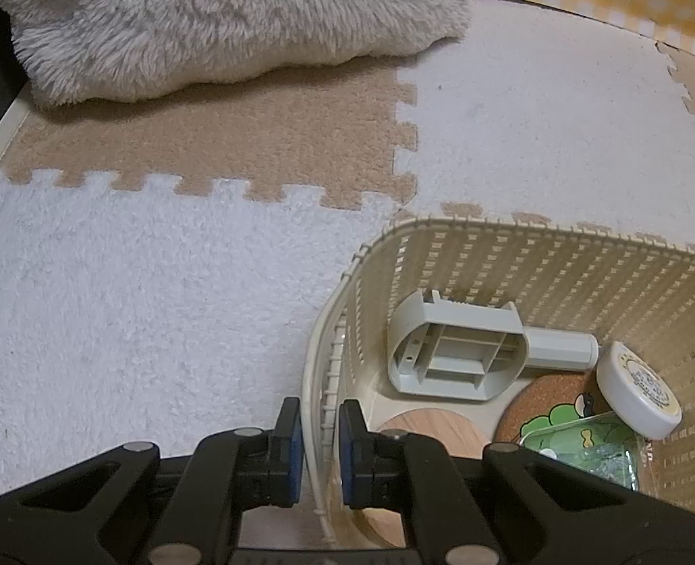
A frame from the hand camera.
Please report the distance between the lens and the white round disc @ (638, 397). 20.3 centimetres
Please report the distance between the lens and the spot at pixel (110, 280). 27.0 centimetres
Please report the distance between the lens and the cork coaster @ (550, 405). 23.8 centimetres
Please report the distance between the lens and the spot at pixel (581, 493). 7.6 centimetres
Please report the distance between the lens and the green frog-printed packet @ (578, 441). 22.7 centimetres
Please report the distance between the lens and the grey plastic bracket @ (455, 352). 23.0 centimetres
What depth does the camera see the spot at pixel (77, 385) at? 23.8 centimetres
